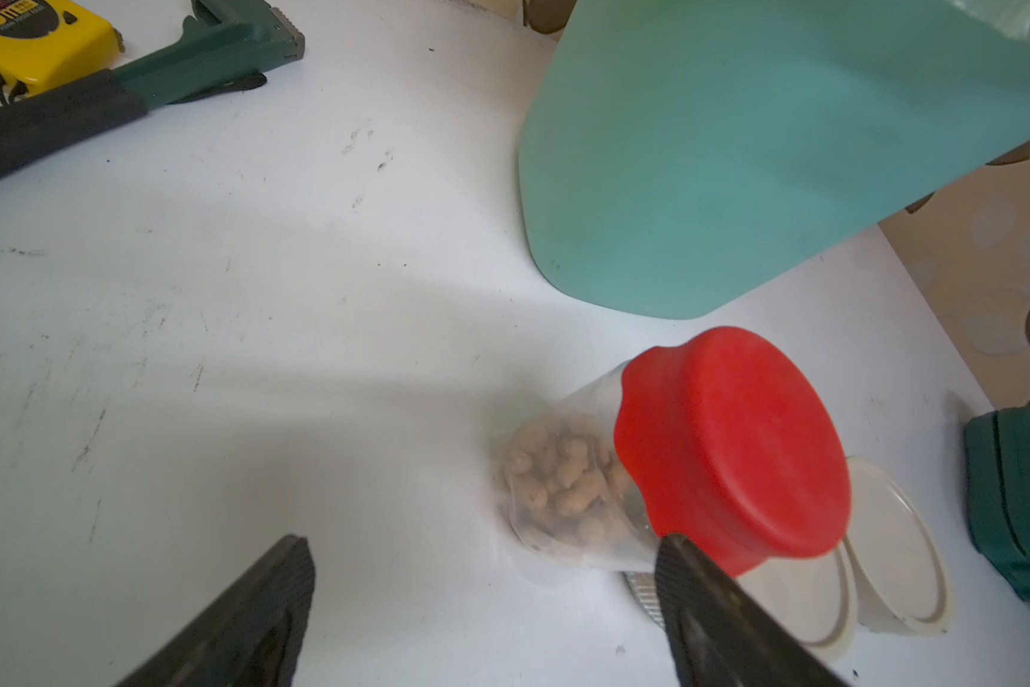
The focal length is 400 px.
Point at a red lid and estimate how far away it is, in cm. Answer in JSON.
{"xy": [726, 442], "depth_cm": 10.9}
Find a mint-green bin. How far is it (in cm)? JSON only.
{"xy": [750, 110], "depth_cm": 15.9}
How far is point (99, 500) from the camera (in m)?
0.149
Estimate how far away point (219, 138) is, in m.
0.236
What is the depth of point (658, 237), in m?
0.226
